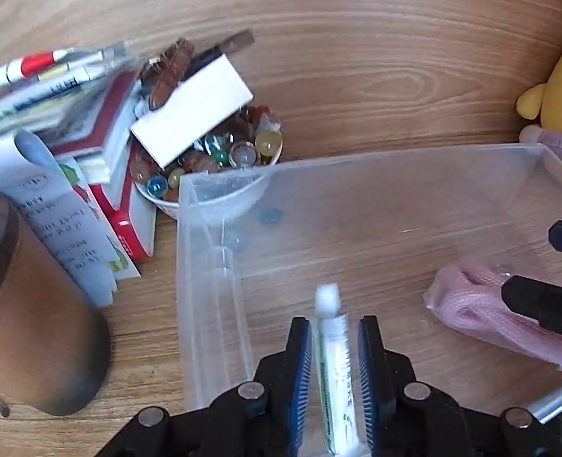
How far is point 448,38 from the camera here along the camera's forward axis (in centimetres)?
23.9

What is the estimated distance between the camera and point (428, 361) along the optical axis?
16.9 cm

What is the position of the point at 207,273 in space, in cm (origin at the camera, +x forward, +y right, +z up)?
(18.2, -4.1, -2.4)

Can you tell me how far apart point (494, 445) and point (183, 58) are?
219 millimetres

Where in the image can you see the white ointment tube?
(336, 382)

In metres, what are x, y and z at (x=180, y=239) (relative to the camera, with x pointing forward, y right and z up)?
(0.143, -0.044, -0.004)

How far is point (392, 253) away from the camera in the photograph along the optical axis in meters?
0.22

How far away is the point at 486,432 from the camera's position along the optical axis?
2.17 inches

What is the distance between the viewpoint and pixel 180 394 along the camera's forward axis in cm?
17.0

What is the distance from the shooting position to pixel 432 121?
1.002 feet

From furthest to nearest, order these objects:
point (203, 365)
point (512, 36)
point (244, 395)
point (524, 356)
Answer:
point (512, 36)
point (524, 356)
point (203, 365)
point (244, 395)

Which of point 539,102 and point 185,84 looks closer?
point 185,84

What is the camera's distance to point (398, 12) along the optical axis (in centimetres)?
22.0

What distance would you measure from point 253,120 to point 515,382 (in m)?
0.25

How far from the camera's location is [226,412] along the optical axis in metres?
0.07

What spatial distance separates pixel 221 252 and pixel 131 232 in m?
0.06

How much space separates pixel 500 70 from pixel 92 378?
436 millimetres

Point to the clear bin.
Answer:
(209, 273)

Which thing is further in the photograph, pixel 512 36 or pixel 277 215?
pixel 512 36
